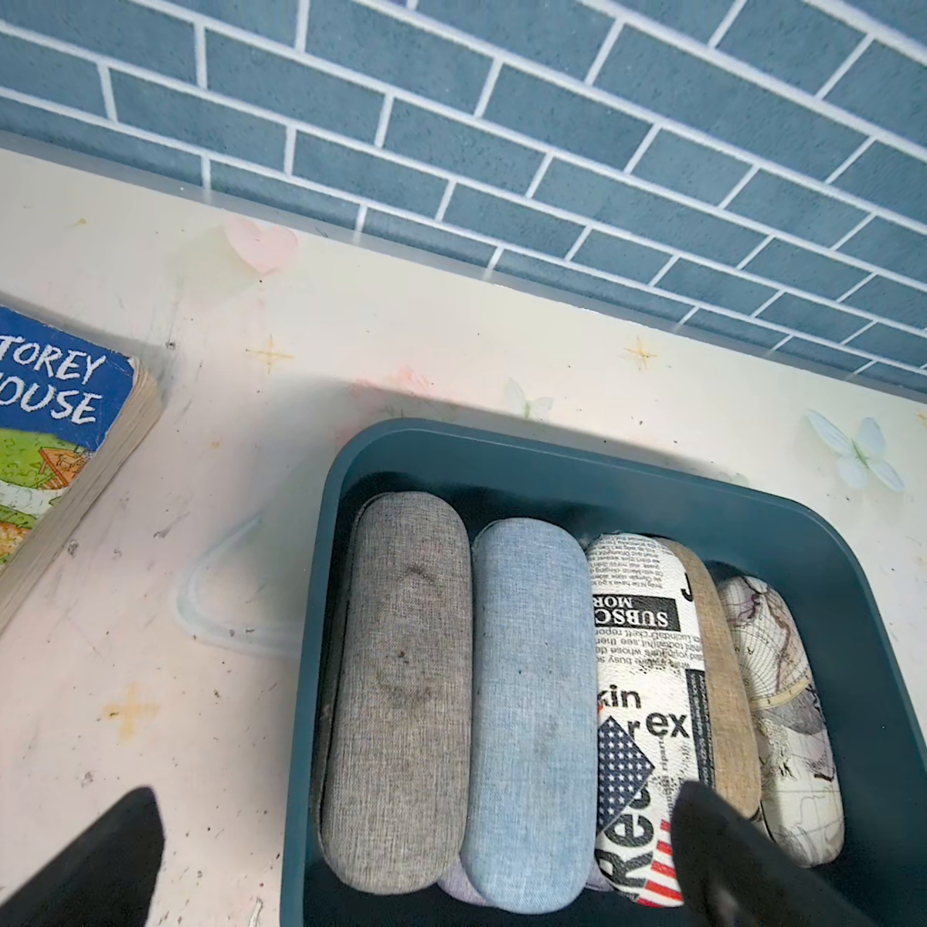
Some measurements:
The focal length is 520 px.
> What's the vertical misalignment between the gripper heading and the dark teal plastic tub at x=898, y=867, seen in the wrist cam?
[A] 20.7 centimetres up
[B] 20.7 centimetres down
B
> Could you work out how far sideways the hand must move to line up with the dark teal plastic tub at x=898, y=867?
[A] 26.2 centimetres to the right
[B] 26.2 centimetres to the left
A
> how far forward along the approach axis is the dark teal plastic tub at x=898, y=867 relative to the finger tips
[A] 19.3 centimetres
[B] 10.2 centimetres
B
